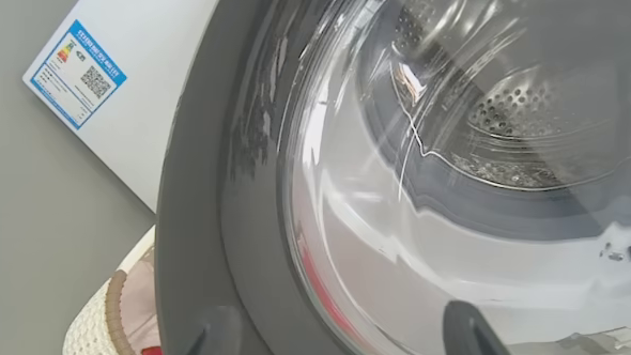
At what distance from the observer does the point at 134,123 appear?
56.6cm

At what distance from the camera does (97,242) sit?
0.56m

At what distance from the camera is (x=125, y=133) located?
574mm

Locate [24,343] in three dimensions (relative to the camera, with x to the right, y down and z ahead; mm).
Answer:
(-265, 150, 461)

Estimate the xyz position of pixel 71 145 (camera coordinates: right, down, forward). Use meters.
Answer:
(-0.263, -0.032, 0.586)

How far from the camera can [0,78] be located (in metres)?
0.55

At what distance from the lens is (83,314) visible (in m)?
0.49

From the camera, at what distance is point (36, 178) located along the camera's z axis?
53.9cm

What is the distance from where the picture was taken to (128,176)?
0.61m

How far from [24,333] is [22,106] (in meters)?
0.23

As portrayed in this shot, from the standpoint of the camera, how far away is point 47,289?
49.9 cm

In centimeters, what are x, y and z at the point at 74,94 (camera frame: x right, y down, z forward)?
(-24.7, -8.3, 56.6)

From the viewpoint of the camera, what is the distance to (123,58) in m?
0.53
